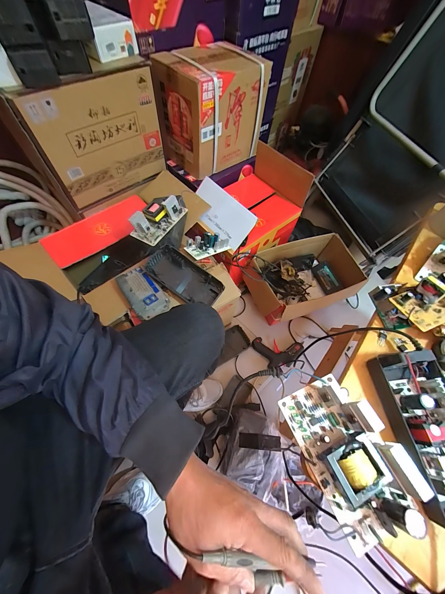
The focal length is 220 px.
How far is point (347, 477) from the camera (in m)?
0.226
